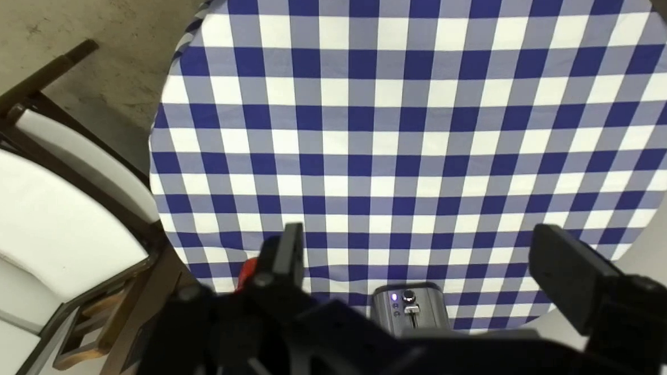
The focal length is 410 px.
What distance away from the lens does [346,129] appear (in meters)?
0.65

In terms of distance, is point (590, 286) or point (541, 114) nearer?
point (590, 286)

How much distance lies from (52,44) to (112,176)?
66.2cm

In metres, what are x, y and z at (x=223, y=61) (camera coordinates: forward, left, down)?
(0.594, 0.156, -0.179)

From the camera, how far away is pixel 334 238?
2.573ft

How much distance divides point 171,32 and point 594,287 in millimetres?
1446

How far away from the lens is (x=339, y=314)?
3.68 inches

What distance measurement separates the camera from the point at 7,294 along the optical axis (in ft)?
3.80

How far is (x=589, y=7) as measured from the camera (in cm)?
54.4

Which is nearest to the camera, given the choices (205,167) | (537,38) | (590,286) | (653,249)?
(590,286)

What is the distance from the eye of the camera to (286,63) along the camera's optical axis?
59.3 cm

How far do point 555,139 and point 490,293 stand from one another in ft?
1.20

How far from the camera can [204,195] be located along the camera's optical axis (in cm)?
73.2

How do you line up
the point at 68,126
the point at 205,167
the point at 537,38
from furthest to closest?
the point at 68,126, the point at 205,167, the point at 537,38

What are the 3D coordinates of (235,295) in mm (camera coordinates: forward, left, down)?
(117, 28, 30)

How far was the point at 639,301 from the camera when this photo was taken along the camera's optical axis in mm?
105

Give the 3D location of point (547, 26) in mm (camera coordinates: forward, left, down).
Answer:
(558, -288, -217)

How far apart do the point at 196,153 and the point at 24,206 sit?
618 mm

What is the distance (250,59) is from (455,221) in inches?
17.71

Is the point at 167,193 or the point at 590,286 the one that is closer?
the point at 590,286

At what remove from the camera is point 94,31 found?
133.5 cm

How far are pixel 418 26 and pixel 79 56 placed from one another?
44.90 inches

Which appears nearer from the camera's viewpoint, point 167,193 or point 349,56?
point 349,56
